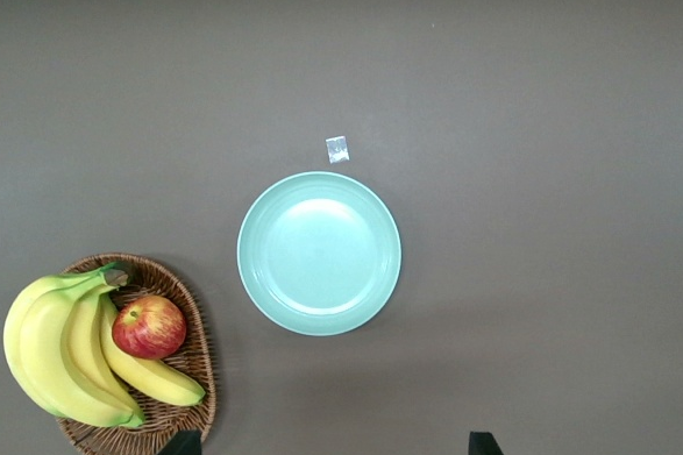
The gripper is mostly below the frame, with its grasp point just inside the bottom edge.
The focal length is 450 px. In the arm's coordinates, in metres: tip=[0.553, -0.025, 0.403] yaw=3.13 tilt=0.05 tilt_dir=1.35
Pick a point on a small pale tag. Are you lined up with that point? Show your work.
Small pale tag: pixel (336, 149)
Spot straight below the gripper: (360, 277)
Gap right in the image ≈ -0.027 m
Gap up in the image ≈ 0.157 m
Image right, in the arm's axes = (cos(yaw), sin(yaw)) = (cos(3.13), sin(3.13)) = (-1.000, 0.012)
Image up, in the arm's axes = (-sin(yaw), cos(yaw)) = (-0.012, -1.000)
Move = gap right · image right + gap up · image up = -0.027 · (-1.000, 0.012) + 0.157 · (-0.012, -1.000) = (0.025, -0.157) m
Goal = tip + move = (0.553, -0.025) + (0.025, -0.157) = (0.578, -0.182) m
Length of the move = √(0.025² + (-0.157)²) = 0.159 m
Lined up (within 0.02 m)? 0.159 ≥ 0.02, so no
